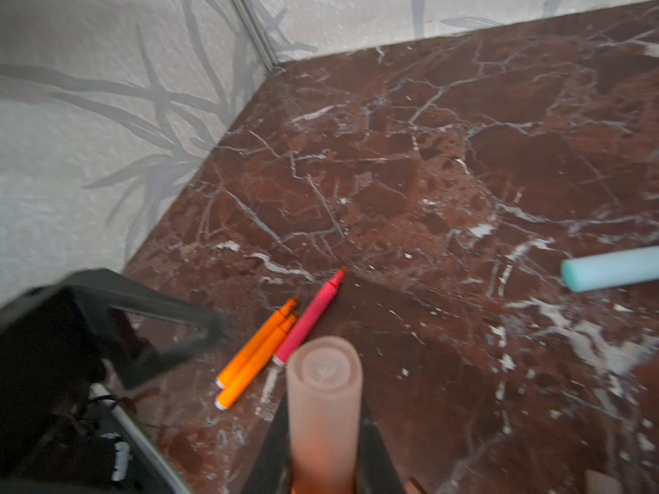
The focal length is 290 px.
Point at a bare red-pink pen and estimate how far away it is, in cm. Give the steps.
Position in the image: (309, 316)
Endpoints: (276, 363), (344, 271)
Size in the image = sqrt((344 - 276)^2 + (363 - 271)^2) = 114 px
Real size: about 11.9 cm
Depth = focal length * real size / size in the image = 290 * 11.9 / 114 = 30.3 cm
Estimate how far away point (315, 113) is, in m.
0.555
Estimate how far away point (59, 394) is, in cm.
13.8
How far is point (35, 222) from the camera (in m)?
0.481
